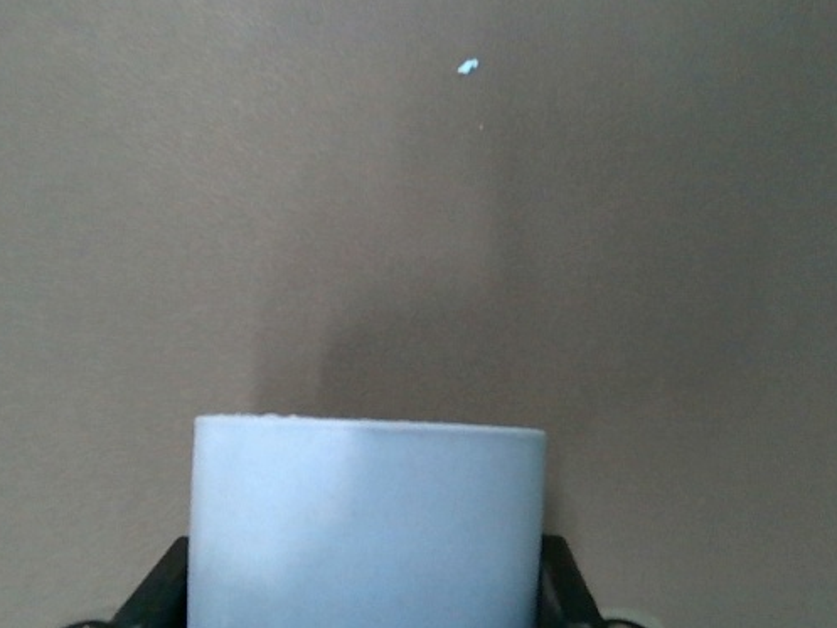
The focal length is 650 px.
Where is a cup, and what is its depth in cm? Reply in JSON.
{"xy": [364, 551], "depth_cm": 11.2}
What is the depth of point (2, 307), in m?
0.20
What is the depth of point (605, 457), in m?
0.20
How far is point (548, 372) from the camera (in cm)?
20.6
